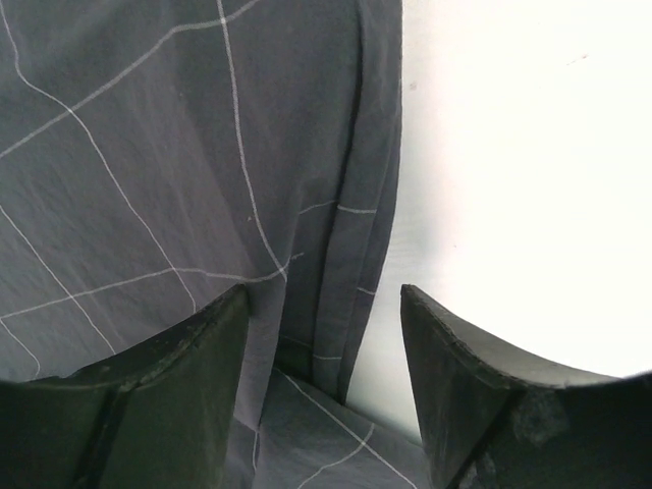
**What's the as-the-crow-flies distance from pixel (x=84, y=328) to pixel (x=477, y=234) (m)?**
0.251

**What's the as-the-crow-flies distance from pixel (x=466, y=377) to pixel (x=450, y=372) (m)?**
0.010

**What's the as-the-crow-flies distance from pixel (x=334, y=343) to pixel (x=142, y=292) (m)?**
0.114

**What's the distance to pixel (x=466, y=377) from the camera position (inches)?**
3.1

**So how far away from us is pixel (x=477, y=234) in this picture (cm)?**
14.8

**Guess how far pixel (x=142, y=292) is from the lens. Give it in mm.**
222

